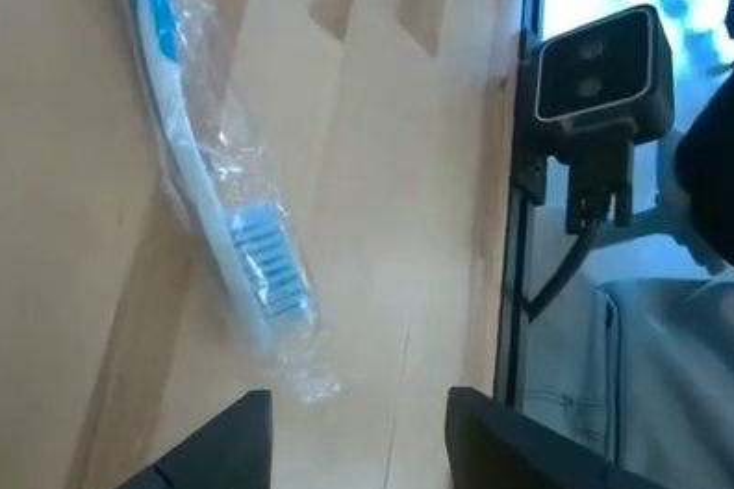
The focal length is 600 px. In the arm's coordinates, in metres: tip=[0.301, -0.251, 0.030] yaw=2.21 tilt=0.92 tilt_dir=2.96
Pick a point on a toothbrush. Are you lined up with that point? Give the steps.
Toothbrush: at (247, 236)
Spot straight below the gripper: (236, 419)
Offset right in the image ≈ -0.005 m
Offset up in the image ≈ 0.041 m
Image right, in the arm's axes = (cos(yaw), sin(yaw)) = (cos(2.21), sin(2.21)) = (-0.597, 0.803)
Image up, in the arm's axes = (-sin(yaw), cos(yaw)) = (-0.803, -0.597)
Move = offset right * image right + offset up * image up = -0.005 * (-0.597, 0.803) + 0.041 * (-0.803, -0.597) = (-0.030, -0.028) m
New position = tip + move = (0.301, -0.251) + (-0.030, -0.028) = (0.271, -0.279) m
Length of the move = sqrt((-0.030)^2 + (-0.028)^2) = 0.041 m
Lined up (within 0.02 m)? 0.041 >= 0.02, so no
